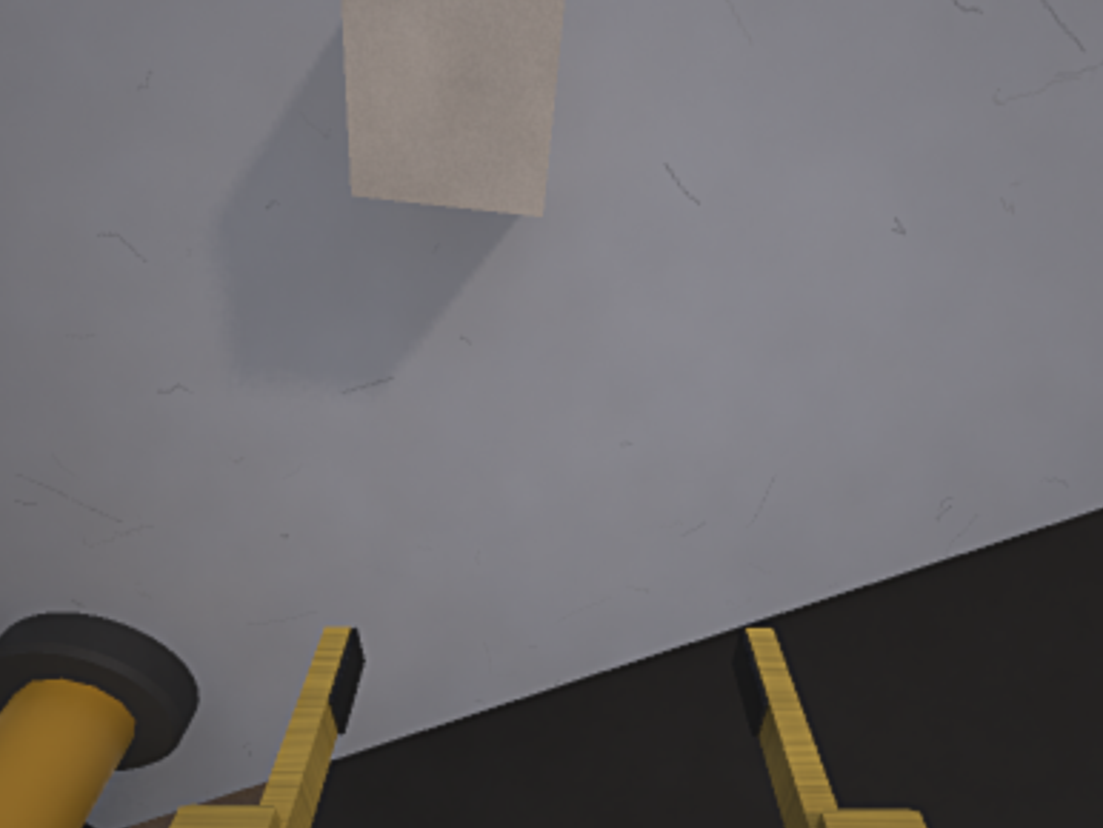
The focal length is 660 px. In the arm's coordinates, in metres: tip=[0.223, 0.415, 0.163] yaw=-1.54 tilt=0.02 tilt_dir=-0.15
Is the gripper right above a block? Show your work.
Block: pixel (450, 78)
Spot straight below the gripper: (547, 420)
Error right in the image: about -0.022 m
Error up in the image: about 0.107 m
Image right, in the arm's axes = (cos(yaw), sin(yaw)) = (cos(-1.54), sin(-1.54)) = (0.031, -1.000)
Image up, in the arm's axes = (-sin(yaw), cos(yaw)) = (1.000, 0.031)
Move = error right * image right + error up * image up = -0.022 * (0.031, -1.000) + 0.107 * (1.000, 0.031) = (0.106, 0.025) m
Target = tip + move = (0.223, 0.415) + (0.106, 0.025) = (0.329, 0.440) m
Distance to move = sqrt(0.106^2 + 0.025^2) = 0.109 m
Lined up (within 0.02 m)? 0.109 >= 0.02, so no
